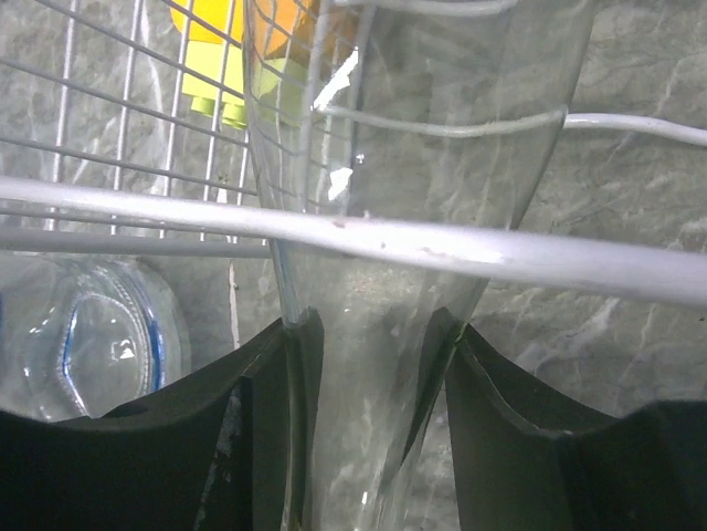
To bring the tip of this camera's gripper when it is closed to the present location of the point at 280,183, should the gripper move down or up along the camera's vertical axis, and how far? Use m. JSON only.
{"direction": "up", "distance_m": 0.046}

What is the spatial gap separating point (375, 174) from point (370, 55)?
1.49 inches

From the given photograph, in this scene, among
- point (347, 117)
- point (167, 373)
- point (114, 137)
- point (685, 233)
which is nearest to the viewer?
point (685, 233)

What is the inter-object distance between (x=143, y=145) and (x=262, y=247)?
86 millimetres

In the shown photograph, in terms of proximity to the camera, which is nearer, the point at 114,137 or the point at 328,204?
the point at 328,204

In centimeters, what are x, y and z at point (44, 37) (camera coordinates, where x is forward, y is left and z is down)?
(27.2, 16.7, -12.4)

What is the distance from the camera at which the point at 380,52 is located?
0.152 metres

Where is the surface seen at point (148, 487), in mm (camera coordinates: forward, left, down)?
(47, 19, 21)

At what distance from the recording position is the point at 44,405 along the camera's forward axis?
0.849ft

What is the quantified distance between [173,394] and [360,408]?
0.070 meters

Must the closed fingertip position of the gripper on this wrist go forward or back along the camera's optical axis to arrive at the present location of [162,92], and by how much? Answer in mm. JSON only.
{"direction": "forward", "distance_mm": 80}

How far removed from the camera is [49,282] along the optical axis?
0.261m

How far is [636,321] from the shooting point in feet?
0.444

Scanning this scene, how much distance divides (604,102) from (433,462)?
0.397 ft

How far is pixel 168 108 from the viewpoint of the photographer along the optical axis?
22.7cm

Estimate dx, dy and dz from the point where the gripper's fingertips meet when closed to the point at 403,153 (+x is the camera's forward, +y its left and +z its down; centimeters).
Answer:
(0.3, -0.9, -5.4)

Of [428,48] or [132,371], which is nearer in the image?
[428,48]

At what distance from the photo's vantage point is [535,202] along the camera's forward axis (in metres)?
0.150

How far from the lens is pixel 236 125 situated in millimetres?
200

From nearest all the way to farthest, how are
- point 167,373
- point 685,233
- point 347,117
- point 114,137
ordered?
1. point 685,233
2. point 347,117
3. point 167,373
4. point 114,137

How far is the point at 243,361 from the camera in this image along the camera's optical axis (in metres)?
0.104

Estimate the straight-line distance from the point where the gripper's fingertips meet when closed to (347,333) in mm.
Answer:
10

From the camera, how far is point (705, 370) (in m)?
0.127

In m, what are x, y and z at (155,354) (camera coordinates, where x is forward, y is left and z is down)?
(0.221, 0.088, 0.040)

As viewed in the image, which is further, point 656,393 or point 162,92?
point 162,92

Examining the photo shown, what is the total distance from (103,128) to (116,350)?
0.109 metres
